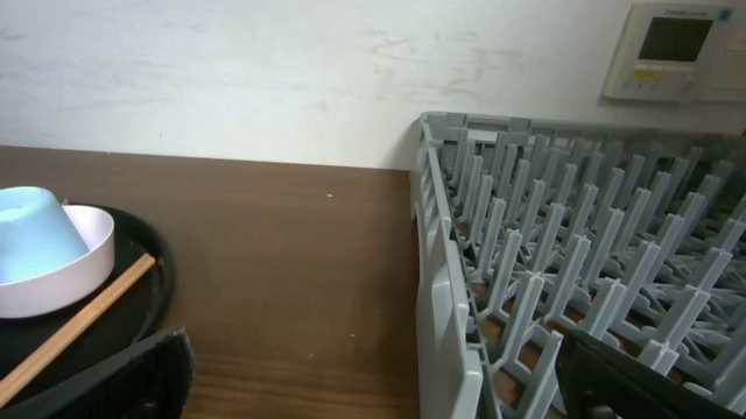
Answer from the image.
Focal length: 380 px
Relative to where the hand is now, is the bowl at pixel (37,296) left or right?

Hmm, left.

Relative to the gripper, how far over to the left or right is the light-blue cup? I need it in cm.

Approximately 26.7 centimeters left.

how much further does the gripper need to advance to be level with the bowl at pixel (37,296)
I need it in cm.

I'd say 16.8 centimeters.

